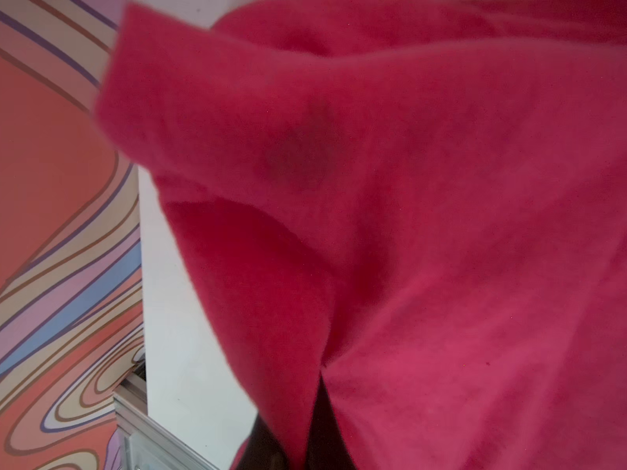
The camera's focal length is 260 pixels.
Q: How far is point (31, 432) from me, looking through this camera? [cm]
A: Approx. 22.3 centimetres
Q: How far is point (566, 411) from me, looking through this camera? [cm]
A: Approx. 10.4 centimetres
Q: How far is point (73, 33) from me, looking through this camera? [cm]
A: Approx. 14.9 centimetres
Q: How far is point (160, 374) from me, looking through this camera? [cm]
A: Approx. 25.6 centimetres
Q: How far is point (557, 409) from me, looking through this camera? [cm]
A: Approx. 10.5 centimetres
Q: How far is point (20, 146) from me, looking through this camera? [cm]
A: Approx. 14.5 centimetres
